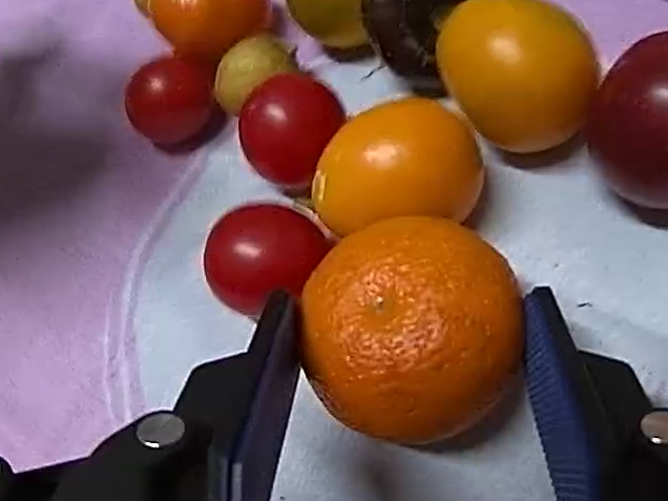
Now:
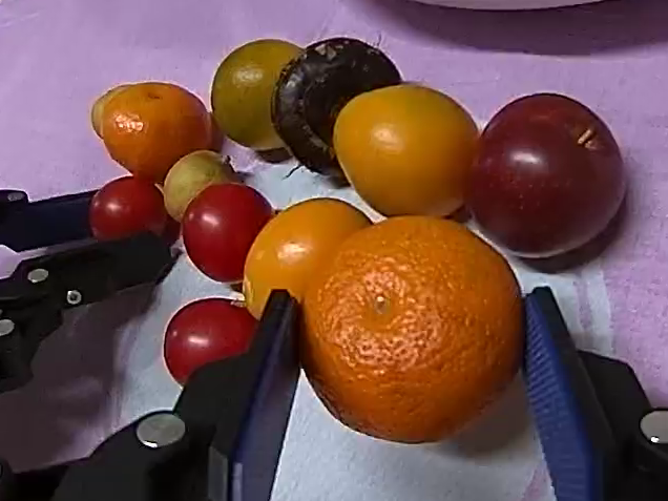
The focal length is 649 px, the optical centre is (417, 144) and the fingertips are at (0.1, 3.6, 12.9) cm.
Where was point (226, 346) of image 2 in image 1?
[282, 261]
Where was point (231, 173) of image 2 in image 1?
[297, 67]
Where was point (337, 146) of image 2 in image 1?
[441, 50]
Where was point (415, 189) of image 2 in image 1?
[529, 110]
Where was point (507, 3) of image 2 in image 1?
out of view
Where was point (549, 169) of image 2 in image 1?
out of view
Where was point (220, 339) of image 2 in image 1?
[275, 252]
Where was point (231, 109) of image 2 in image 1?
out of view
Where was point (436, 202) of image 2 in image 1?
[548, 128]
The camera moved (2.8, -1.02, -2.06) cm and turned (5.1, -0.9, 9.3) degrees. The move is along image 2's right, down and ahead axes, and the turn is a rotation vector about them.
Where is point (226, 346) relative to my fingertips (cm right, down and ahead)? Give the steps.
Same point in image 1: (282, 261)
Lens distortion: too large to triangulate
Estimated depth ~ 15.7 cm
Right of the camera ~ -5.0 cm
Down from the camera ~ 5.2 cm
From the fingertips = (right, down, depth) - fingertips = (-5.0, 5.2, 15.7) - (0.1, 3.6, 12.9) = (-5.1, 1.6, 2.8) cm
If I closed now, would that point be between the fingertips? no
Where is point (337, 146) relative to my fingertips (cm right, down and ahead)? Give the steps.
Same point in image 1: (441, 50)
Lens distortion: small
With the camera's turn undone = (441, 50) rotated by (-5.1, 0.9, -9.3) degrees = (440, 105)
Disparity in x = 440 - 337 = 103 px
Pixels from centre = 440 - 417 = 23 px
Depth = (focal length * move right - pixels from centre * move ahead) / disparity = (649 * 2.8 - 23 * (-2.06)) / 103 = (1817.2 - (-47.38)) / 103 = 1864.58 / 103 = 18.1 cm
Right of the camera = (x - centre x) * depth / focal length = (337 - 417) * 18.1 / 649 = -2.2 cm
Down from the camera = (y - centre y) * depth / focal length = (146 - 144) * 18.1 / 649 = 0.1 cm
From the fingertips = (right, down, depth) - fingertips = (-2.2, 0.1, 18.1) - (0.1, 3.6, 12.9) = (-2.3, -3.5, 5.2) cm
If I closed now, would that point be between the fingertips? no
